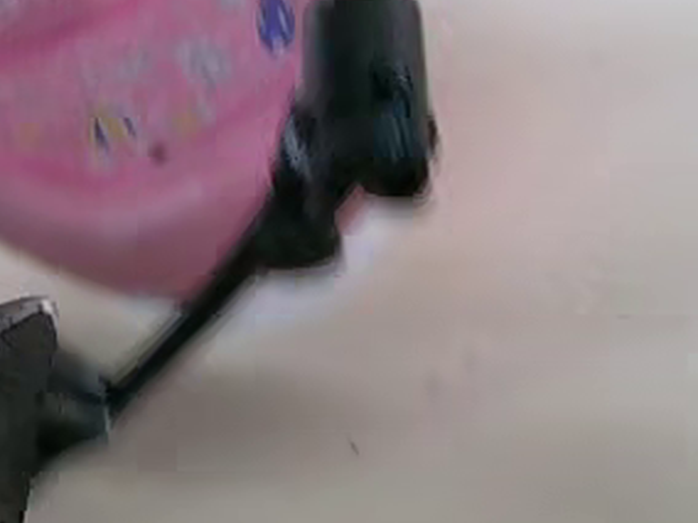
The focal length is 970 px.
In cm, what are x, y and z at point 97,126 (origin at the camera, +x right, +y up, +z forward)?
(-8.4, 4.5, 31.5)

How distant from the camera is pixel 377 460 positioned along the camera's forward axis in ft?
0.889

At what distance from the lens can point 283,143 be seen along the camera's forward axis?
146 millimetres

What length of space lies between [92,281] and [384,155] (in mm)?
202

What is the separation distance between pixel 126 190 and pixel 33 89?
62 millimetres

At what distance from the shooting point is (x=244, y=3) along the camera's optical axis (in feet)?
0.993

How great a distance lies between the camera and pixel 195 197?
0.281 m

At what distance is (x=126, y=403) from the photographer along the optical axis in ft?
0.637

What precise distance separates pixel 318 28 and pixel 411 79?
0.016m

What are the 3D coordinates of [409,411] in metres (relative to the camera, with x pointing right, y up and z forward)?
(0.017, -0.043, 0.280)

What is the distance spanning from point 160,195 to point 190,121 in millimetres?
30

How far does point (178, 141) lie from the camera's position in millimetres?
299

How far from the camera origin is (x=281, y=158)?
0.147 meters

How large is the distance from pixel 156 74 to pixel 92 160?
0.037 m

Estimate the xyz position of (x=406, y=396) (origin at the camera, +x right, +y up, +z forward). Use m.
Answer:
(0.017, -0.040, 0.284)

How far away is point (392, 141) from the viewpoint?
0.130 m

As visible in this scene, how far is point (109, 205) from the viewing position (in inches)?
11.53
